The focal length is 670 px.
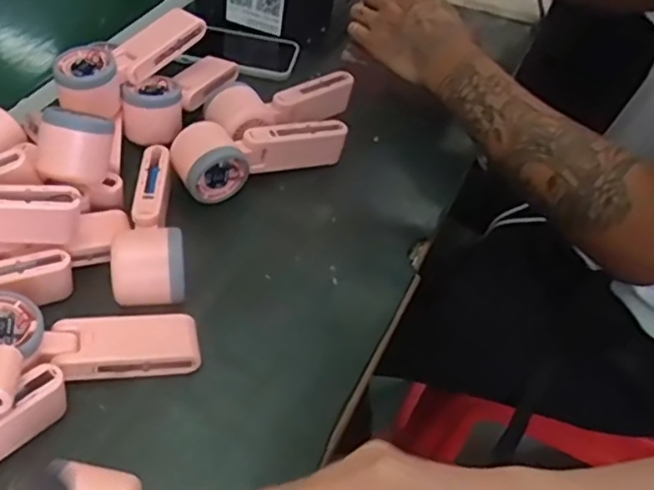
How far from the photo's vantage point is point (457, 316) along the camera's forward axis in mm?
850

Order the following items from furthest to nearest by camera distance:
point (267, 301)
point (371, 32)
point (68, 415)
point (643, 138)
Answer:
point (371, 32)
point (643, 138)
point (267, 301)
point (68, 415)

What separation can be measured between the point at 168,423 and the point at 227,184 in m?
0.229

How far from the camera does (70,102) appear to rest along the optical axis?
597 mm

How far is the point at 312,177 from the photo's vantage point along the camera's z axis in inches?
25.35

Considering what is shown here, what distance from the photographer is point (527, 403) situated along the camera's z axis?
79.0 cm

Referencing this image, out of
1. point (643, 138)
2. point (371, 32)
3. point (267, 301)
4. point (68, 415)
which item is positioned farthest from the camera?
point (371, 32)

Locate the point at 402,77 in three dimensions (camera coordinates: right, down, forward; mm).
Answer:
(75, -174, 704)

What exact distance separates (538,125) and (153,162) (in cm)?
32.9

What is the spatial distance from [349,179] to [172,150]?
0.171m

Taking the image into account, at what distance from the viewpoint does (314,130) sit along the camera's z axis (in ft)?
2.046

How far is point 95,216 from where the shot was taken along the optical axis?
535 mm

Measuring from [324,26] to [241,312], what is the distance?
1.289 ft

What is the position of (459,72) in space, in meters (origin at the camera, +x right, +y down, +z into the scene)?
(0.123, -0.166, 0.663)

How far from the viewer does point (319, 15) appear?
2.493ft

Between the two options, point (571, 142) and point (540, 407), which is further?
point (540, 407)

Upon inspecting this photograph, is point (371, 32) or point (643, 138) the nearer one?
point (643, 138)

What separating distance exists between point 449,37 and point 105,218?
37.6 centimetres

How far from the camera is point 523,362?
0.794 m

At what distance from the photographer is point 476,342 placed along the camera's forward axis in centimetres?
83.4

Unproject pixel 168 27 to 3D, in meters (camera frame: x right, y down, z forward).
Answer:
(-0.158, -0.217, 0.643)

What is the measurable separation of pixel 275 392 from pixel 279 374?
15 millimetres

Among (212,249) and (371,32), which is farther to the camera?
(371,32)
